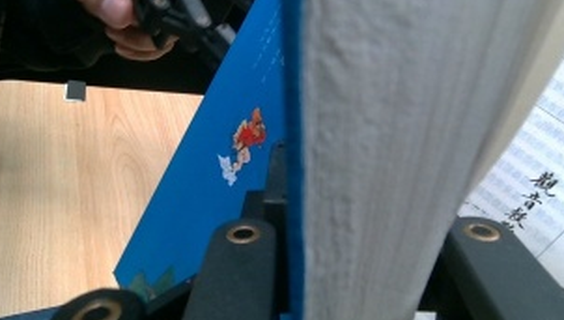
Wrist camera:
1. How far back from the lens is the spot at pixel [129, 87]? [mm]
About 598 mm
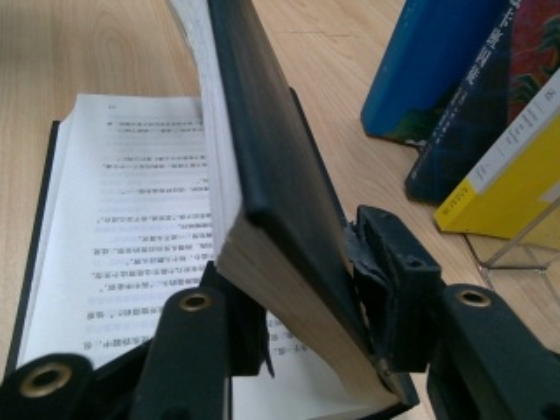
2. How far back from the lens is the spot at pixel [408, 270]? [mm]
About 72 mm
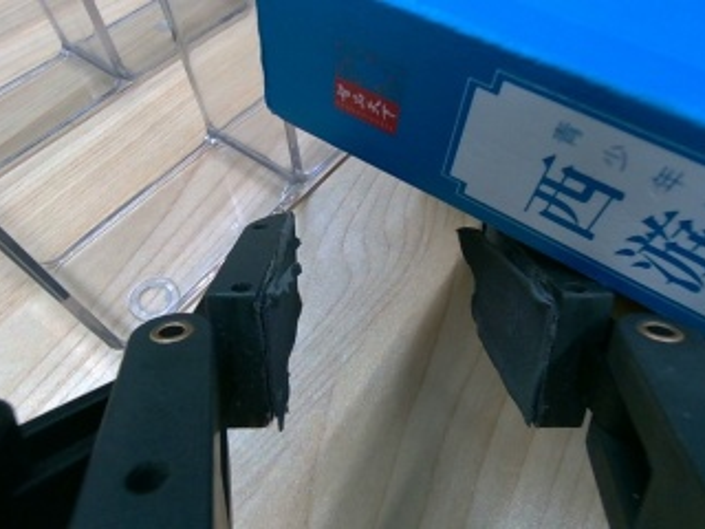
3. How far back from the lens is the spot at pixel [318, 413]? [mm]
About 132 mm
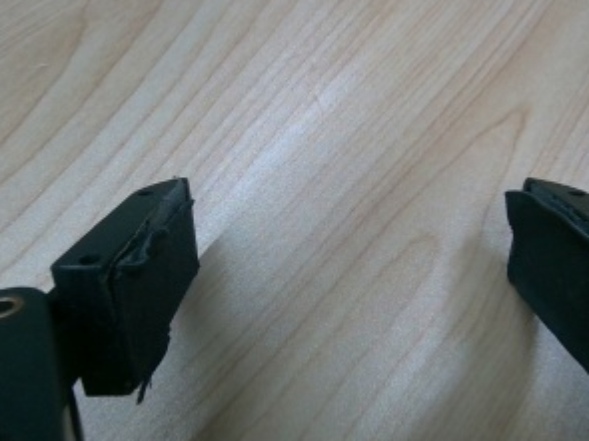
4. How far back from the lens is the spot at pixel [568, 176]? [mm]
About 109 mm
